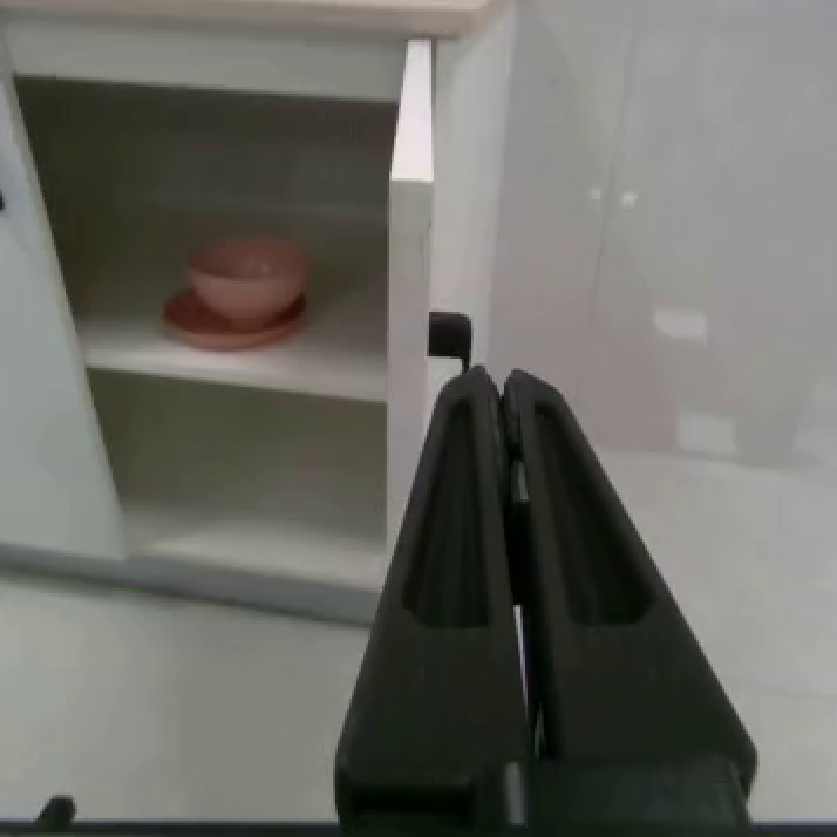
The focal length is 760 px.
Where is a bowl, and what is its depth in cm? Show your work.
Pixel: (240, 284)
Endpoints: (191, 282), (305, 282)
Apparent size = 305 − 191 = 114 px
Physical size ≈ 13.3 cm
Distance from the camera = focal length × physical size ÷ apparent size = 760 × 13.3 ÷ 114 = 88.7 cm
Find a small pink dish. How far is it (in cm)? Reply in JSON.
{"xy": [193, 322], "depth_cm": 89.9}
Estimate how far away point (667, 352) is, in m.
1.407
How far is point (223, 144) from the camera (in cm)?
114.0
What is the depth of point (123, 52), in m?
0.640
